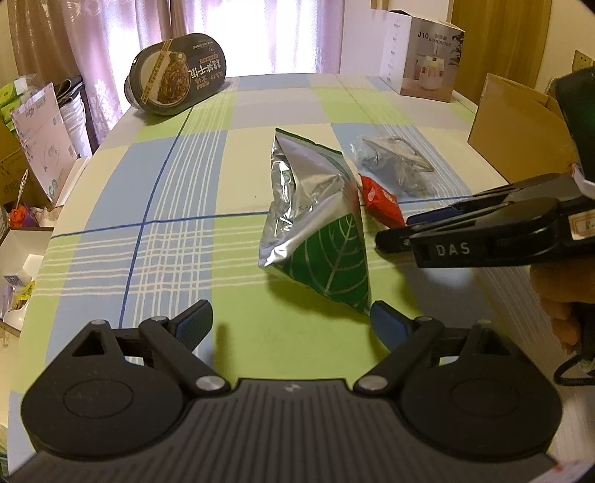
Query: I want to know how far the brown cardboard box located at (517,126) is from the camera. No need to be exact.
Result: Estimated at 26 cm.
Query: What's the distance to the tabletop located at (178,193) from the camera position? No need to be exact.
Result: Roughly 26 cm from the viewpoint.
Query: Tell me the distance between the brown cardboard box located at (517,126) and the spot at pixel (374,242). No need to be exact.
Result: approx 28 cm
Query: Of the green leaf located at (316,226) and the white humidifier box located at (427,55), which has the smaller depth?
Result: Should be the green leaf.
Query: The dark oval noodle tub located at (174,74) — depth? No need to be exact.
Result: 36 cm, roughly.
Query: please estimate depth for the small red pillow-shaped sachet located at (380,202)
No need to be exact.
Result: About 21 cm.
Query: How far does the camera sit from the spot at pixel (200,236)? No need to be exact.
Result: Somewhere near 23 cm.
